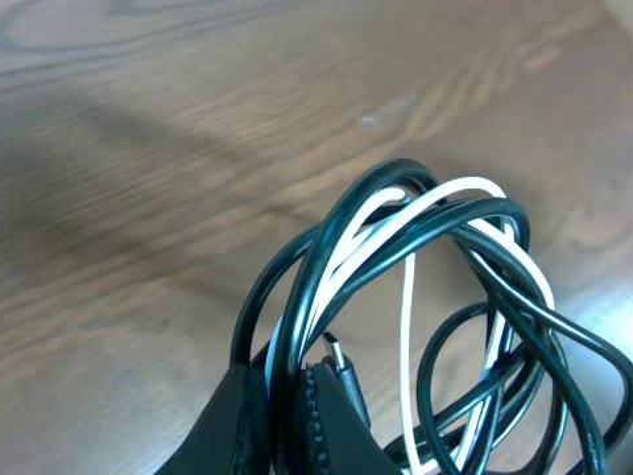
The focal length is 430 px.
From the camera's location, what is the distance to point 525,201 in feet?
1.586

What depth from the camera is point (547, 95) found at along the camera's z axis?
1.858 feet

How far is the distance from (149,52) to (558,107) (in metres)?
0.495

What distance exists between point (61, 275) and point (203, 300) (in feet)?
0.329

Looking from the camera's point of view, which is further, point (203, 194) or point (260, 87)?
point (260, 87)

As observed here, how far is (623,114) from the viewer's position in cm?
61.7

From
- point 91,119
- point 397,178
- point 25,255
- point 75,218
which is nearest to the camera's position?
point 397,178

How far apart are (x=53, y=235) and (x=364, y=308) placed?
0.247 meters

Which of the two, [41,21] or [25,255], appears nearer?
[25,255]

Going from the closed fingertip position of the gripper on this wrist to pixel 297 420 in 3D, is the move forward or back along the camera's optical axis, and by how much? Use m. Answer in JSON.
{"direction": "back", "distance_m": 0.025}

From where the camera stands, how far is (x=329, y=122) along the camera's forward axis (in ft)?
1.368

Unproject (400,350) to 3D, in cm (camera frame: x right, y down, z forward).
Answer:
(6.9, 9.4, 36.4)

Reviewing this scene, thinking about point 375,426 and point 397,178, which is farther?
point 375,426

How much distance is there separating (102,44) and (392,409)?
38.9 centimetres

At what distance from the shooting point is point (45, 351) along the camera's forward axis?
0.867 feet

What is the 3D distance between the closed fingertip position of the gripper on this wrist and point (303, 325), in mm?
18

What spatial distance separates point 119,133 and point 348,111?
0.717ft

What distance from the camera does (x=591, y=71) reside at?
2.046 feet

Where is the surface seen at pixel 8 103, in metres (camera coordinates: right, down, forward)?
(-0.235, -0.102, 0.306)

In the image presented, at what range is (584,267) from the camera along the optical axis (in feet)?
1.587

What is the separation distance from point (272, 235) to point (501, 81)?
0.373m

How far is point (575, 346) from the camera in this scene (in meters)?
0.441

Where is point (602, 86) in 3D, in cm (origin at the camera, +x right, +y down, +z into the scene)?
(39.2, -20.9, 62.0)

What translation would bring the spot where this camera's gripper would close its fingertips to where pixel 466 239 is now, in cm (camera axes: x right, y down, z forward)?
(5.2, -3.3, 3.2)

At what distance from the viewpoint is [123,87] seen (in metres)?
0.347

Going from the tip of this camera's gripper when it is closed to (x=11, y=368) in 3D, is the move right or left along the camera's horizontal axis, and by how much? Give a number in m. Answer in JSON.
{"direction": "left", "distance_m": 0.184}

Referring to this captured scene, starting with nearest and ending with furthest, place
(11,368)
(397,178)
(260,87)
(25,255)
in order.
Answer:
1. (397,178)
2. (11,368)
3. (25,255)
4. (260,87)
